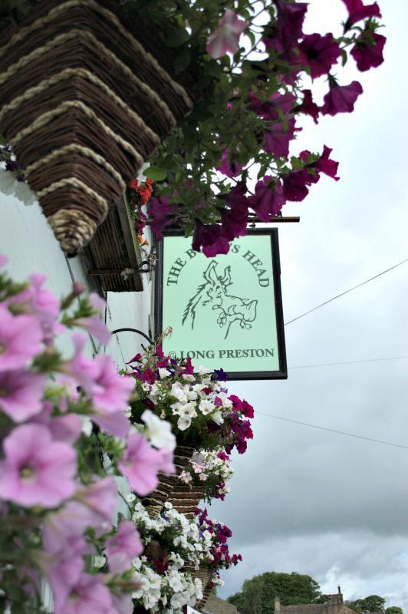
the depth at the spot at pixel (191, 331)?
1. 3.18 meters 2. 6.35 meters 3. 1.60 meters 4. 12.66 meters
2

Find the distance between the hanging basket at (168, 482) and the camera.
1. 1.20 meters 2. 0.61 meters 3. 4.68 meters 4. 2.37 meters
3

Of the flowering plant trailing at (190, 401) and the spot at pixel (26, 124), which one is farther from the camera?
1. the spot at pixel (26, 124) 2. the flowering plant trailing at (190, 401)
2

Estimate the distance between the camera and the spot at pixel (236, 271).
1. 3.94 meters 2. 6.51 meters
2

distance from camera to the spot at pixel (105, 63)?
1. 4.91 meters 2. 2.95 meters
2

